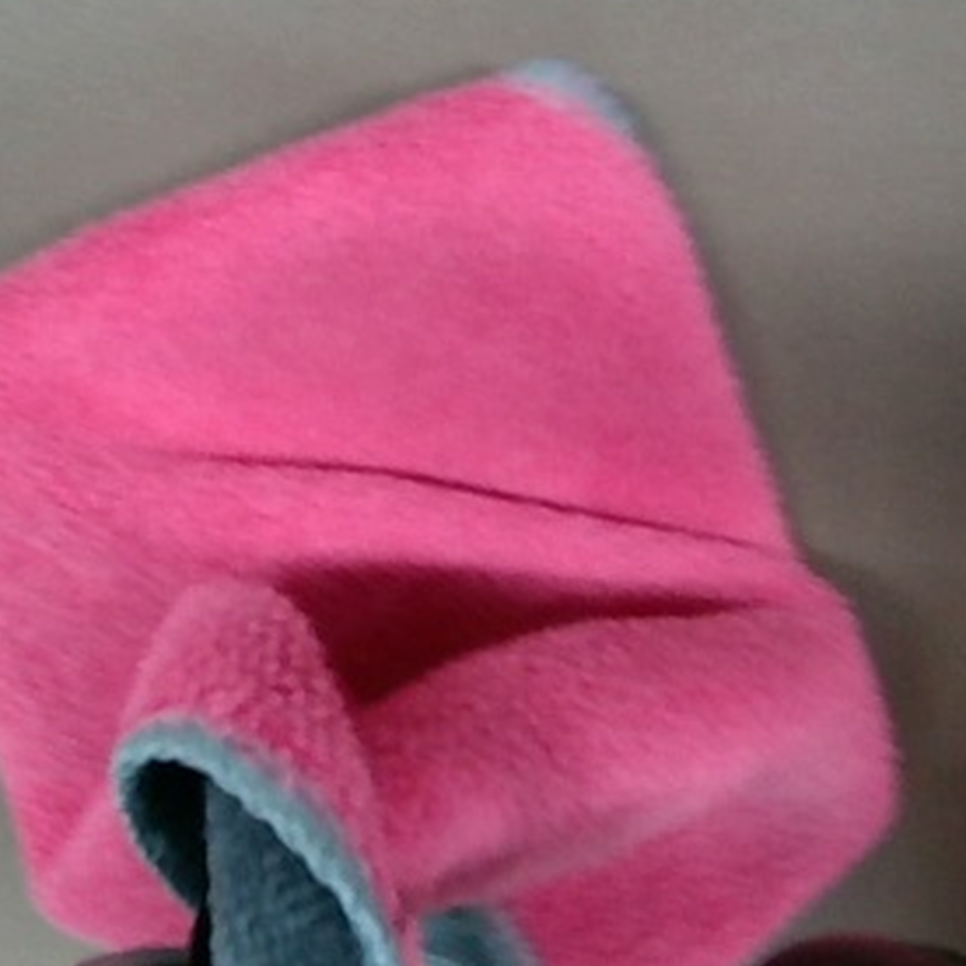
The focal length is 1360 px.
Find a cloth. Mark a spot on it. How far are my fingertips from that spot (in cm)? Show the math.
Where the fingertips would meet: at (280, 894), depth ≈ 16.4 cm
Cloth: at (379, 614), depth ≈ 20.2 cm
Ahead = object depth − fingertip depth = 20.2 − 16.4 = 3.8 cm
Right of the fingertips ≈ 1.2 cm
Down from the fingertips ≈ -2.8 cm
Distance = √(ahead² + right² + down²) = √(3.8² + 1.2² + (-2.8)²) = 4.9 cm
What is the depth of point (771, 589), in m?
0.204
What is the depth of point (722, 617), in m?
0.202
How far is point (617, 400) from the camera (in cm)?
19.7
